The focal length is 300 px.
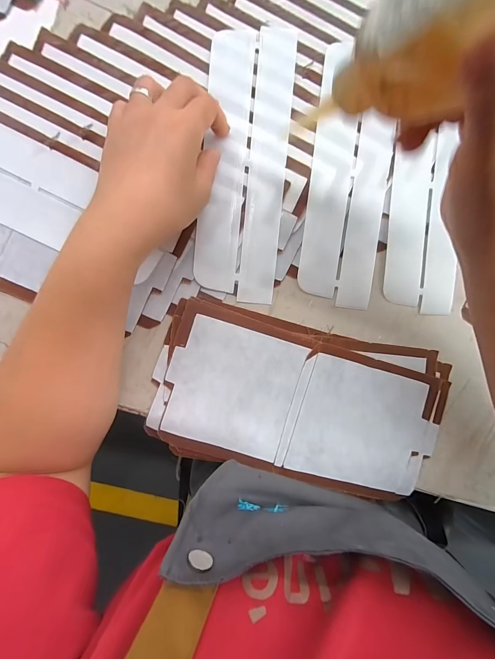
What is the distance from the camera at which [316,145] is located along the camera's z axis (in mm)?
257

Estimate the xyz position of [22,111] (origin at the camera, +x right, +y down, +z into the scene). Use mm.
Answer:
(-174, -168, 235)

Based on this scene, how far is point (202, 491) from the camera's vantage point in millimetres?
209

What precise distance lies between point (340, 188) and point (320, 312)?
10.9 centimetres

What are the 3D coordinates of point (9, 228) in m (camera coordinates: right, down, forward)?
(-0.186, -0.079, 0.238)

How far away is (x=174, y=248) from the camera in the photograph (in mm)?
251

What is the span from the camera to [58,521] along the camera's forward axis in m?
0.189

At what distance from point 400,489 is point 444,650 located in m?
0.148

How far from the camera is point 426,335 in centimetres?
28.9

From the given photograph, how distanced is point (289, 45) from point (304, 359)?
0.261 m

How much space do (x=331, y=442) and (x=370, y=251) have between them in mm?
175

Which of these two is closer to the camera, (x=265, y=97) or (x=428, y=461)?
(x=265, y=97)

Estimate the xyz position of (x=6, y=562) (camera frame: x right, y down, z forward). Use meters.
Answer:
(-0.126, 0.122, 0.159)

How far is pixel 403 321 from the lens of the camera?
0.933ft

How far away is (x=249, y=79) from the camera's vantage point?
0.248 m

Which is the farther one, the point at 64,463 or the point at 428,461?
the point at 428,461

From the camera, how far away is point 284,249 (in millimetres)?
264

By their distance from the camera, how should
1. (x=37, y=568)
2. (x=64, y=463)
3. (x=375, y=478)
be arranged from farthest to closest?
1. (x=375, y=478)
2. (x=64, y=463)
3. (x=37, y=568)

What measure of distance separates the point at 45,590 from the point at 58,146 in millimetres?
293

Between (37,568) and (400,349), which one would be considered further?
(400,349)

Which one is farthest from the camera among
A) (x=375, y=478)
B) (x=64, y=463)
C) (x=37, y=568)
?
(x=375, y=478)

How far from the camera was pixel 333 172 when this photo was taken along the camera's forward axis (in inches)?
10.25

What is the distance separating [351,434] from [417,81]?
0.248 metres
